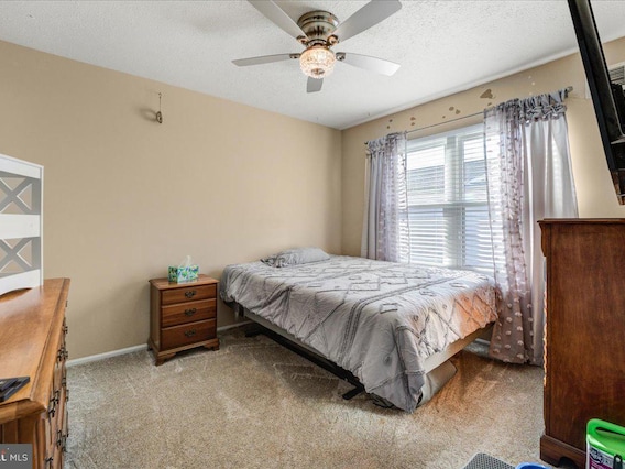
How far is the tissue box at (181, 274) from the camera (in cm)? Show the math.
Endpoints: (167, 274), (199, 273)
True size ~ 28.1 cm
Size in the image = sqrt((199 - 167)**2 + (274 - 273)**2) = 32 px
Focal length ~ 310 px
Distance = focal length * true size / size in the image = 310 * 28.1 / 32 = 272.2 cm
